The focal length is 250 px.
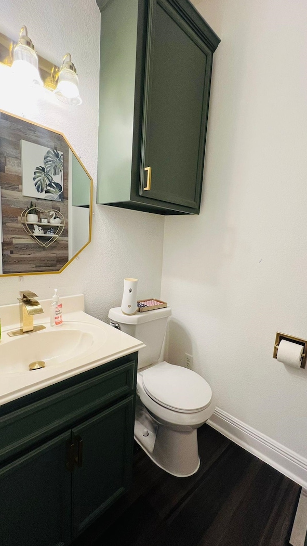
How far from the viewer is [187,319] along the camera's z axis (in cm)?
181

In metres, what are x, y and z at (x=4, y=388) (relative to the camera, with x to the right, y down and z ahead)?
(-0.43, 0.33, 0.71)

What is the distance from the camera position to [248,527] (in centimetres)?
109

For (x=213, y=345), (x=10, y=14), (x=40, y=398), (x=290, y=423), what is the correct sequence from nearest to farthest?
(x=40, y=398) → (x=10, y=14) → (x=290, y=423) → (x=213, y=345)

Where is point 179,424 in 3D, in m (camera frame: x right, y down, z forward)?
(0.13, 0.73, 1.18)

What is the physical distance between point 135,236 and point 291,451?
155 cm

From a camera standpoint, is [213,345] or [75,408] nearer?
[75,408]

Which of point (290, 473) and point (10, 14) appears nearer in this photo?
point (10, 14)

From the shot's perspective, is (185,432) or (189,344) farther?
(189,344)

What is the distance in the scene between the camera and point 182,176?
1455mm

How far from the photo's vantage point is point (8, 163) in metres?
1.09

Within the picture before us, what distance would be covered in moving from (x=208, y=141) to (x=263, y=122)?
1.14 ft

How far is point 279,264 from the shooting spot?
1.33 metres

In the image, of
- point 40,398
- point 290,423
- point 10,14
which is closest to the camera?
point 40,398

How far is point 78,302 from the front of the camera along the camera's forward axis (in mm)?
1411

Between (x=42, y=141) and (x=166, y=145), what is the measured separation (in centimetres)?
61

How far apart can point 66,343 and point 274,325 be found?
1.11 meters

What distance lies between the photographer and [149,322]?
154 centimetres

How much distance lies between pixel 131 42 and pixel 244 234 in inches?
42.8

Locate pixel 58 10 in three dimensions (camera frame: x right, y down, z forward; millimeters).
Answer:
(-442, -1227, 1182)

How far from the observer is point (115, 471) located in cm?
106

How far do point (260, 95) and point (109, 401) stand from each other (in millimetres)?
1691

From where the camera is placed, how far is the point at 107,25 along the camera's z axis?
1.27 m
